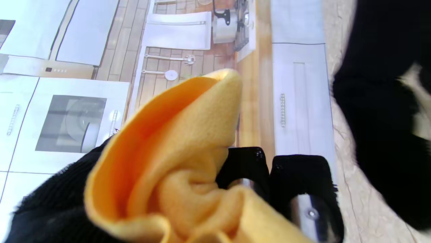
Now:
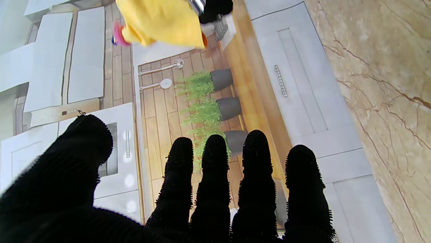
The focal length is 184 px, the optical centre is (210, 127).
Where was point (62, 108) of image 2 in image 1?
[47, 64]
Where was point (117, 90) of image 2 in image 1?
[116, 64]
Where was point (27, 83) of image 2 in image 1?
[13, 21]
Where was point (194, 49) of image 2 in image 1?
[209, 50]
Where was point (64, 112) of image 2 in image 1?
[48, 69]
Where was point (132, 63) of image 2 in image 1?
[140, 41]
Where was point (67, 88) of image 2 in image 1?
[60, 43]
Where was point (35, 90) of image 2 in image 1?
[20, 33]
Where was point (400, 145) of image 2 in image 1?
[376, 207]
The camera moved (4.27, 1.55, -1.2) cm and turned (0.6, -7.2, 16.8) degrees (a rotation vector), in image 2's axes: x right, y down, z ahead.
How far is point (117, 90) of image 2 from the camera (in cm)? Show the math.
In image 1: (116, 64)
Lens distortion: small
Corrected for the turn = (116, 64) rotated by (-0.6, 7.2, -16.8) degrees = (131, 94)
Parallax in x = 131 - 117 = 14 px
Pixels from centre = 131 - 210 = -79 px
Depth = (focal length * move right - pixels from centre * move ahead) / parallax = (184 * 4.27 - (-79) * (-1.2)) / 14 = (785.68 - 94.8) / 14 = 690.88 / 14 = 49.3 cm
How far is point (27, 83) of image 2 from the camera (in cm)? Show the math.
In image 1: (13, 21)
Lens distortion: too large to triangulate
Estimated depth ≈ 54.5 cm
